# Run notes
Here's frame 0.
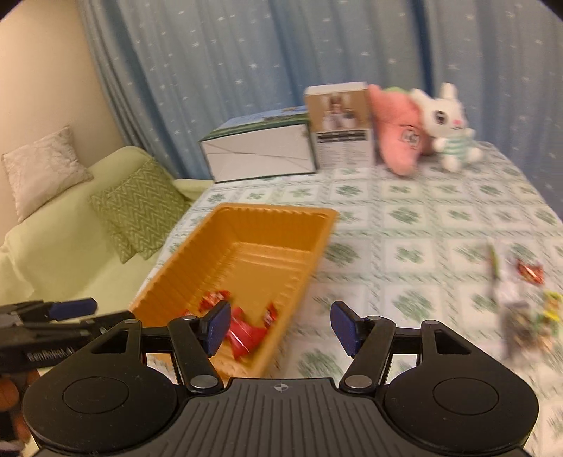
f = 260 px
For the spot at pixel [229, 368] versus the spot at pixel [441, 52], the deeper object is the spot at pixel [441, 52].
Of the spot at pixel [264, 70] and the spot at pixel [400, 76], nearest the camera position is the spot at pixel [400, 76].
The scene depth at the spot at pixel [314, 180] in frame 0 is 22 inches.
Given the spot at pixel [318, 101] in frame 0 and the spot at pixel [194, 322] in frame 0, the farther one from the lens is the spot at pixel [318, 101] in frame 0.
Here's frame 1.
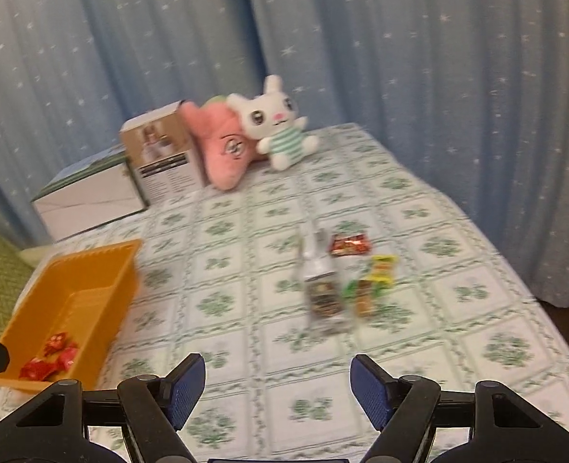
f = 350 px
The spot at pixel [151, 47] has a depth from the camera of 33 inches.
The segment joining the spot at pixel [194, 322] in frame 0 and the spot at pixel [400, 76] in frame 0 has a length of 29 inches.
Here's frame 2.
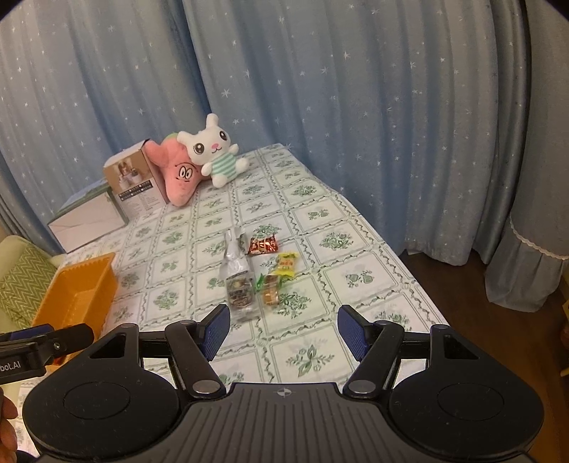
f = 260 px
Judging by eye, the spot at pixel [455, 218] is 40 inches from the camera.
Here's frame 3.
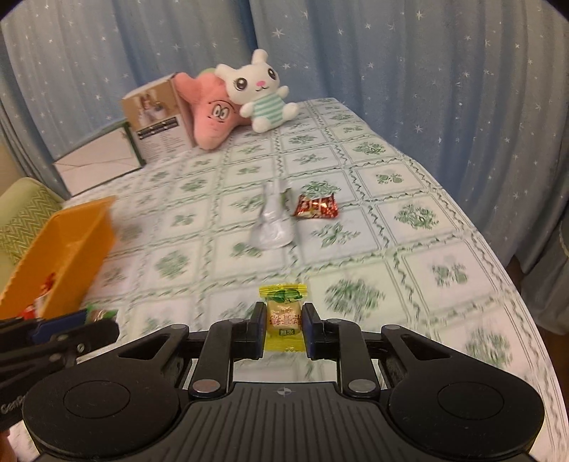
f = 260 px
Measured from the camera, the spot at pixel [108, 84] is 27 inches away.
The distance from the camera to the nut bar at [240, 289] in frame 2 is 15 inches.
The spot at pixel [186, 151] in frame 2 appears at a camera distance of 25 inches.
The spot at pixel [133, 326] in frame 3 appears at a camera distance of 10 inches.
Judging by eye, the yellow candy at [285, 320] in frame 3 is 5 inches from the camera.
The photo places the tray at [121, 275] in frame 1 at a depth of 18 inches.
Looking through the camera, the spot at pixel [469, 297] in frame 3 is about 8 inches away.
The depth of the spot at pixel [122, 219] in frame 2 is 26 inches.
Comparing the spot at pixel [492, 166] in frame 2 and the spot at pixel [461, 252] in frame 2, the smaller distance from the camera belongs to the spot at pixel [492, 166] in frame 2.
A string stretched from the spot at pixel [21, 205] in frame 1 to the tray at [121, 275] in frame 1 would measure 47 inches.
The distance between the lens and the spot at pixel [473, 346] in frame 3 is 7 inches.
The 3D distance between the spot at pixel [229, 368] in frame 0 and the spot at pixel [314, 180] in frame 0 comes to 17 inches.
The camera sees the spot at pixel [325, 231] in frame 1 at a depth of 20 inches.
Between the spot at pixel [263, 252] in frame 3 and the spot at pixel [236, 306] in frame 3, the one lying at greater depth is the spot at pixel [263, 252] in frame 3.
